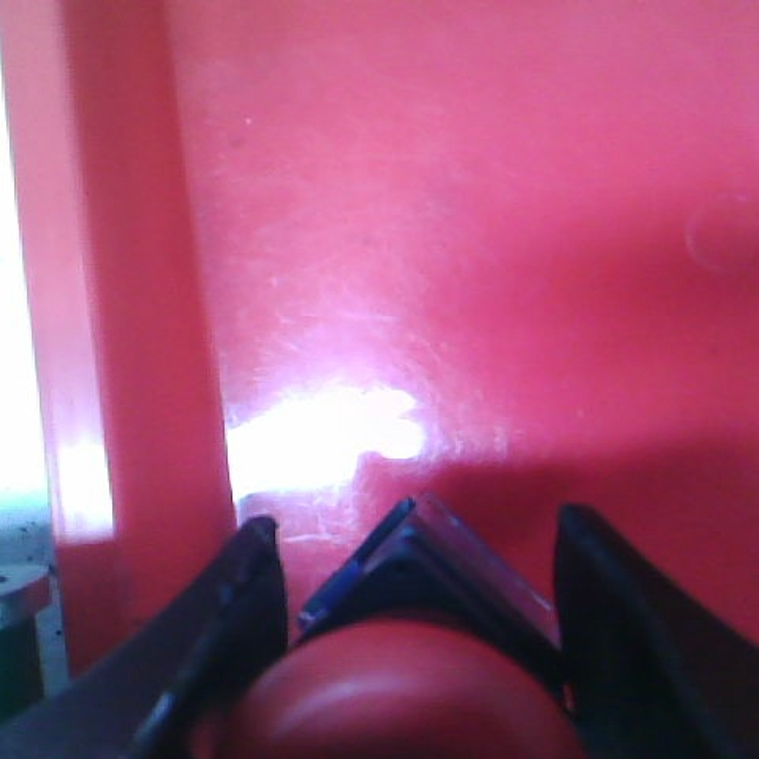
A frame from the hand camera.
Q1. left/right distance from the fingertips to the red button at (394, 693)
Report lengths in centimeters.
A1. left 0.5 centimetres

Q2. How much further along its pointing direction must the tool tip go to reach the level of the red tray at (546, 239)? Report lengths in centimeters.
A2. around 6.8 centimetres

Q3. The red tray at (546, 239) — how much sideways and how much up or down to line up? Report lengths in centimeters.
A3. right 2.5 centimetres and up 3.6 centimetres

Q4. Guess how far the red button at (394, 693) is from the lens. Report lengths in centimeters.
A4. around 8.7 centimetres

